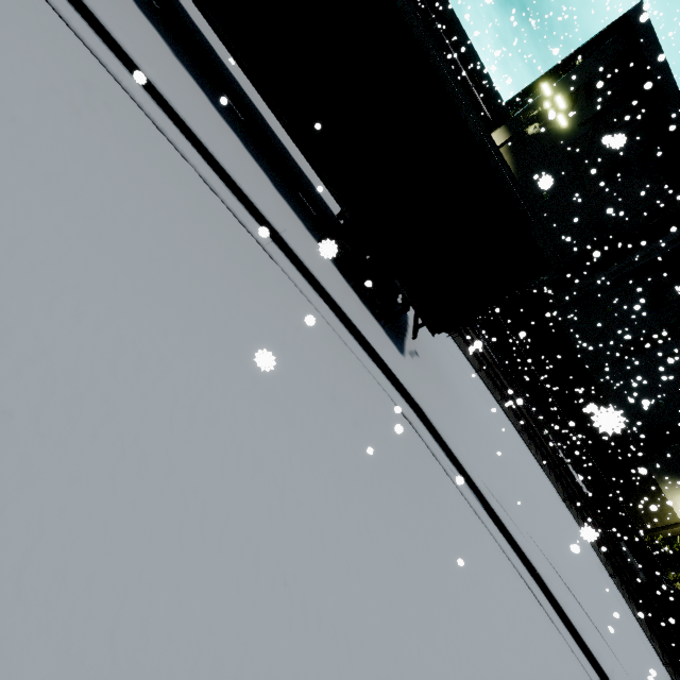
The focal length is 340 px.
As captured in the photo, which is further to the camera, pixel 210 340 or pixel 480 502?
pixel 480 502

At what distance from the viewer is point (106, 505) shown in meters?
2.29

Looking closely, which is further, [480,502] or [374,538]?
[480,502]

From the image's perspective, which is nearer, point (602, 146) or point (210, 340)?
point (210, 340)

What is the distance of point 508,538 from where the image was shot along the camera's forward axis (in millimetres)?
7723

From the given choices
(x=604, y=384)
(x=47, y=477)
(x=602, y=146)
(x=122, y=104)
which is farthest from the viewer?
(x=604, y=384)

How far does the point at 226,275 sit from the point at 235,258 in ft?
1.66

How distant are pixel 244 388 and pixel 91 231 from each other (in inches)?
85.0

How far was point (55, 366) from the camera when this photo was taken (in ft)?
8.11

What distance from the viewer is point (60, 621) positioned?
187 centimetres

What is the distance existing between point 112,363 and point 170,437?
2.53 ft

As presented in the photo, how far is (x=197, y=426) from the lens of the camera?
3.13 metres

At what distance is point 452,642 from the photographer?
4445 mm

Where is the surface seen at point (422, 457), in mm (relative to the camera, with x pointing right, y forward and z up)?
(1608, 6641, -2293)

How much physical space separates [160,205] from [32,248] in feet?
5.99

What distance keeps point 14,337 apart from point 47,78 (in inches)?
139

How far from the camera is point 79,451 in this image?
2320 mm

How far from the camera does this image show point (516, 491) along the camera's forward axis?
9875 millimetres

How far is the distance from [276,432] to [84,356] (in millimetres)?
1990

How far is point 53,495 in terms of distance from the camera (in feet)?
6.89

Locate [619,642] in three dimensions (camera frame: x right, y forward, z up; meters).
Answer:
(8.54, 10.38, -9.22)

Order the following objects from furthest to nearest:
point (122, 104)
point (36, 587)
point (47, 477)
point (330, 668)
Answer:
point (122, 104) > point (330, 668) > point (47, 477) > point (36, 587)

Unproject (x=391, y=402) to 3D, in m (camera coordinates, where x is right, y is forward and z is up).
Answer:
(1.03, 6.83, -1.25)
